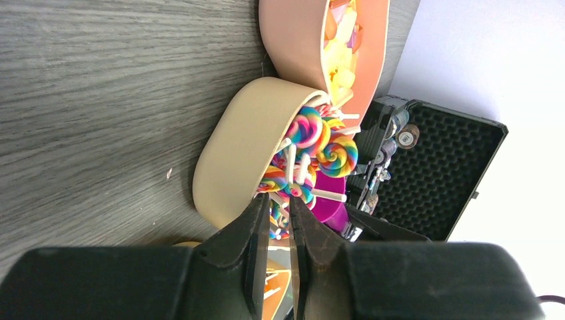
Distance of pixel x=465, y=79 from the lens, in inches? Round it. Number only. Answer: 24
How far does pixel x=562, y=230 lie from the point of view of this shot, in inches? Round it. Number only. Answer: 24
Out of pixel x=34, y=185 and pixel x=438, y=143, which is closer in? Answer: pixel x=34, y=185
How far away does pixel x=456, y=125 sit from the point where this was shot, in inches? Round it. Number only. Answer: 24
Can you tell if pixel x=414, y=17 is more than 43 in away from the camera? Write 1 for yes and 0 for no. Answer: 0
